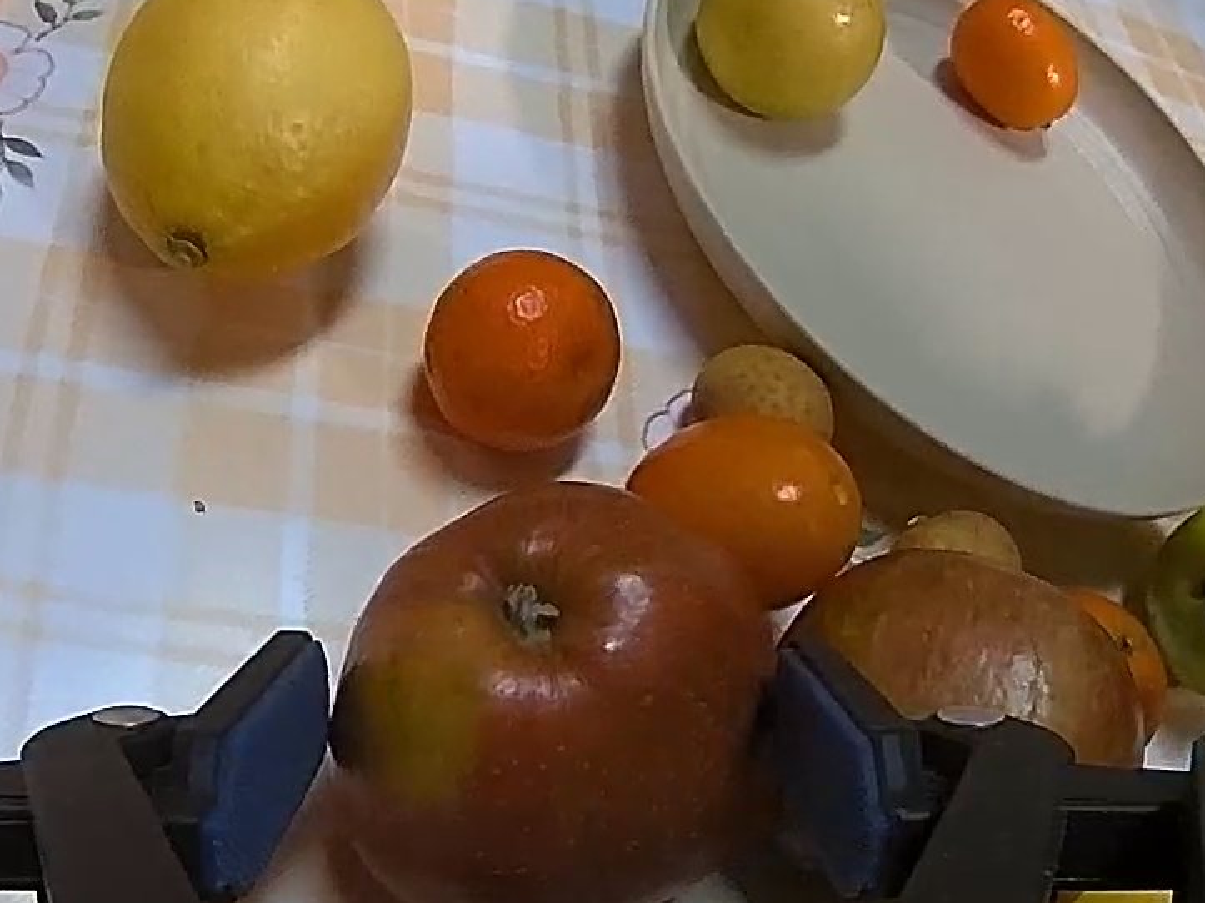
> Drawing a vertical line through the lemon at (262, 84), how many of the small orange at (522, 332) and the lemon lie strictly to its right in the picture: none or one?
One
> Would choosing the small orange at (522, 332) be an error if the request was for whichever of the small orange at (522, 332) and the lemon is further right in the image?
No
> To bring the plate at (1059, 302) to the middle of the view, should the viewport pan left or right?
Right
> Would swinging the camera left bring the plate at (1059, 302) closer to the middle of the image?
No
